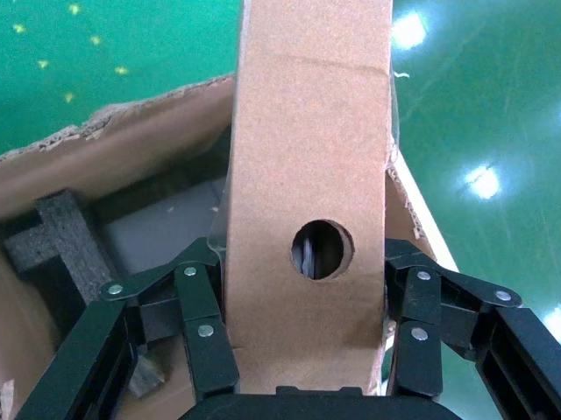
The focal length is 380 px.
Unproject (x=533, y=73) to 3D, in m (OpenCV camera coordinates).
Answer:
(0.454, -0.247, 0.686)

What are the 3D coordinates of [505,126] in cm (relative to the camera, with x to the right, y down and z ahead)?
(39.3, -14.7, 66.9)

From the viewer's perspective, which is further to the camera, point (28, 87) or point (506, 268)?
point (506, 268)

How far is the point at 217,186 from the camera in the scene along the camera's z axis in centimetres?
53.2

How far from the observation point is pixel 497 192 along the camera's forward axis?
2.165 feet

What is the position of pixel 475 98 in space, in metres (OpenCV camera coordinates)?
(0.333, -0.191, 0.654)

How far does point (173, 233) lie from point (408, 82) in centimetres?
44.0

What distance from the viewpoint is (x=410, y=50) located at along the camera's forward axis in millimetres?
625

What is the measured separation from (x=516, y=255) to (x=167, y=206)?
591 mm

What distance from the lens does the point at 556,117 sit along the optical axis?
2.286ft

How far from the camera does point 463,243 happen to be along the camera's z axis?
63.9cm

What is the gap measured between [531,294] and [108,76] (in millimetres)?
767

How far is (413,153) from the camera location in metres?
0.620

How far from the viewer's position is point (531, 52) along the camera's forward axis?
687mm

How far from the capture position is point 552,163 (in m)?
0.692

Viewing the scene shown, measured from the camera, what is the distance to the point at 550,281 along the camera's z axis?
0.683 meters

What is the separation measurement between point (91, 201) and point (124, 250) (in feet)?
0.246

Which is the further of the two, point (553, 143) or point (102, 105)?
point (553, 143)

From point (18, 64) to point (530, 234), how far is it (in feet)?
2.725

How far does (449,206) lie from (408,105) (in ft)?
0.593
